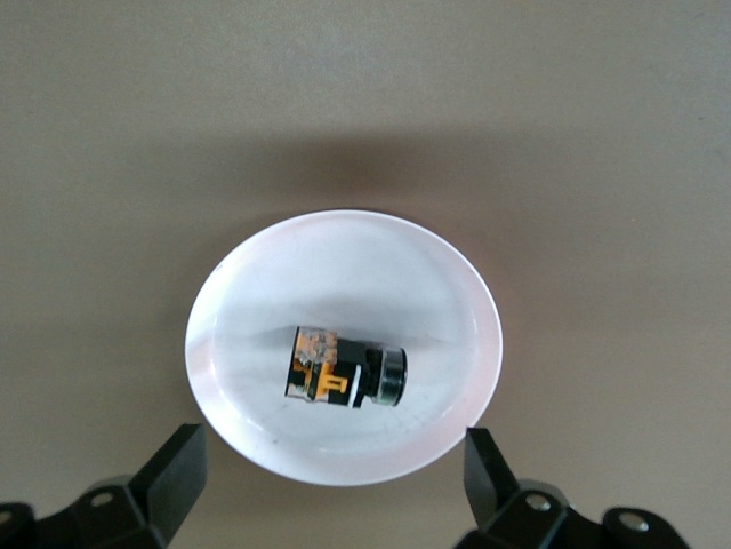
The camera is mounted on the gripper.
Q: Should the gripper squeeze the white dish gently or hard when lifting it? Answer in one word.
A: Gently
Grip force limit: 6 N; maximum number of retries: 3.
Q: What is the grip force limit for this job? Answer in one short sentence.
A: The grip force limit is 6 N.
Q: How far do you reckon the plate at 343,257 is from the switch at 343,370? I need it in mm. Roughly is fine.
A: 63 millimeters
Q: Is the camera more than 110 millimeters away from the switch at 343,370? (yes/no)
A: Yes
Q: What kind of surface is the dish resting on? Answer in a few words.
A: A plain, beige-grey surface
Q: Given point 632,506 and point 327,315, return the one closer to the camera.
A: Point 327,315
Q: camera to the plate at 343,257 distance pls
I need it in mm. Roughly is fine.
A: 254 millimeters
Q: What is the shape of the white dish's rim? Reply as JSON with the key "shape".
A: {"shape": "round"}
